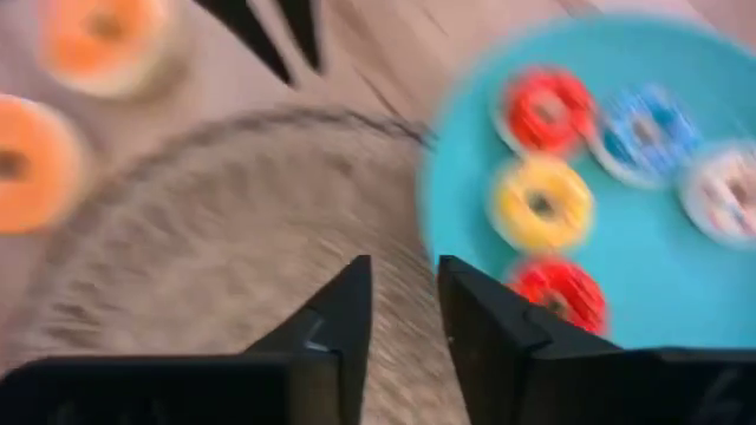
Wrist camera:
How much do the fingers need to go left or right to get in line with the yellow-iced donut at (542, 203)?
right 0.071 m
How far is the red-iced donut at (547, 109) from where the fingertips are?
0.133 m
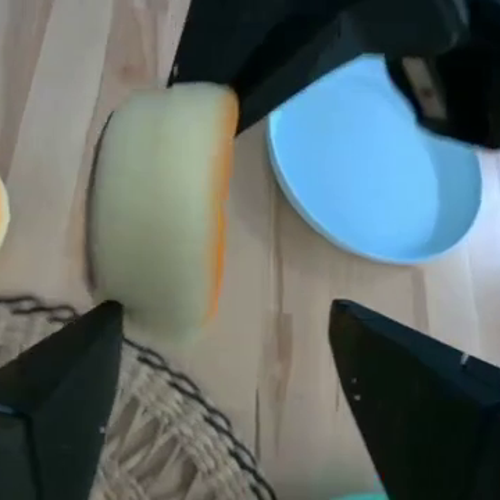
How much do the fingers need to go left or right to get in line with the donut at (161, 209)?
left 0.018 m
